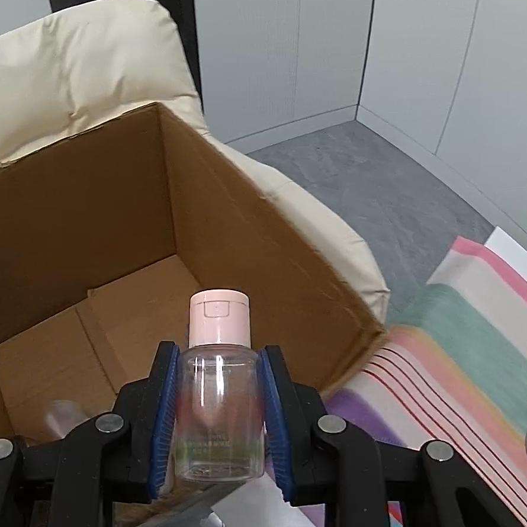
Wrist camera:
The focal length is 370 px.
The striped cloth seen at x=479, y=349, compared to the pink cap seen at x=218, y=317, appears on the right side in the image.
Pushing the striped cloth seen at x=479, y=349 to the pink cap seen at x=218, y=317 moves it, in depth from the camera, closer
